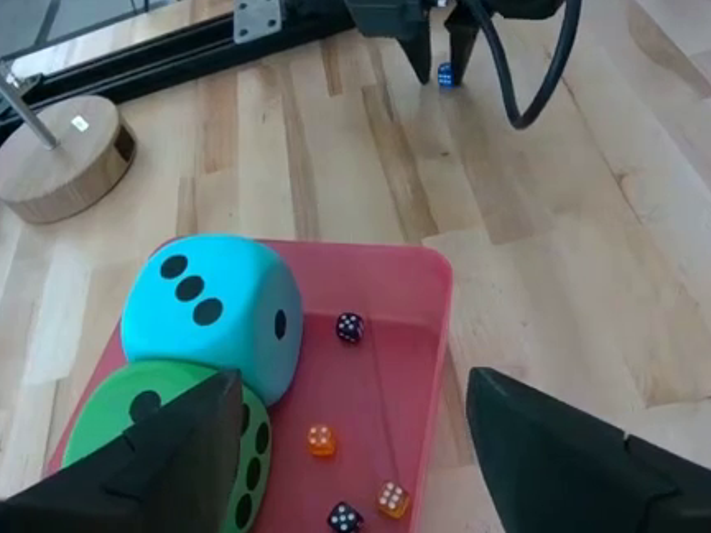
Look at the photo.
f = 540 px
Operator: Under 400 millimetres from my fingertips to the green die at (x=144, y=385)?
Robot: Yep.
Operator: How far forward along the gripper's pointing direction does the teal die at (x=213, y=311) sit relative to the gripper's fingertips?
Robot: 160 millimetres.
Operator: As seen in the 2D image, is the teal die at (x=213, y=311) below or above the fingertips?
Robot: Above.
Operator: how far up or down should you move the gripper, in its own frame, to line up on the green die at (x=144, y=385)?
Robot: 76 millimetres down.
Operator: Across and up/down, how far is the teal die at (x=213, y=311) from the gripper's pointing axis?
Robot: 61 millimetres left / 47 millimetres down.
